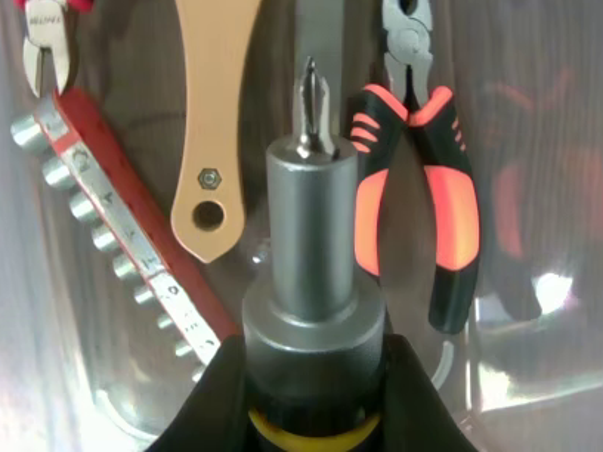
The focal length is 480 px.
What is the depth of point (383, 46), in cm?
17.6
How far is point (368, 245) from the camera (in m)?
0.174
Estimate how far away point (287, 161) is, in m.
0.070
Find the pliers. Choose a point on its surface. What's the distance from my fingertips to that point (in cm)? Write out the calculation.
Where the fingertips would meet: at (312, 360), depth ≈ 9.5 cm
Pliers: at (382, 118), depth ≈ 17.2 cm
Forward = object depth - fingertip depth = 17.2 - 9.5 = 7.7 cm
Right of the fingertips ≈ 2.5 cm
Down from the fingertips ≈ -5.8 cm
Total distance = √(forward² + right² + down²) = √(7.7² + 2.5² + (-5.8)²) = 10.0 cm
